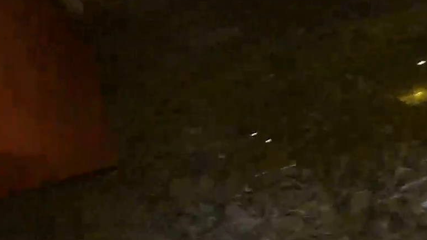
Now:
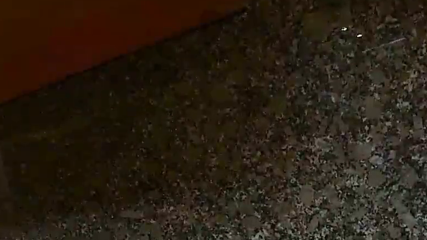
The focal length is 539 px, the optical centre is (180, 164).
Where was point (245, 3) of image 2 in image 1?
[118, 161]
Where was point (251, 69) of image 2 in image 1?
[121, 223]
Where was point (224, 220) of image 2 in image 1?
out of view
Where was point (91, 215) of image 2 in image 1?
out of view
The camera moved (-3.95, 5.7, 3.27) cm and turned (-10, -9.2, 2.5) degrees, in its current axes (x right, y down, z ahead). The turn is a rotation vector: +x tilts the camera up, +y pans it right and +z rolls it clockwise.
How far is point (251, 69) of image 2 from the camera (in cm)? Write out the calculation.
Match in image 1: (121, 223)
Lens distortion: small
Without the rotation = (121, 223) rotated by (10, 9.2, -2.5) degrees = (209, 129)
Disparity in y = 129 - 69 = 60 px
Pixels from centre = 129 - 164 = -35 px
Depth = (focal length · move down - pixels from centre · move ahead) / disparity = (539 · 5.7 - (-35) · 3.27) / 60 = (3072.3 - (-114.45)) / 60 = 3186.75 / 60 = 53.1 cm
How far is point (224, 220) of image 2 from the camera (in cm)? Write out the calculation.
Match in image 1: out of view, so can't triangulate
Depth ≈ 56.1 cm
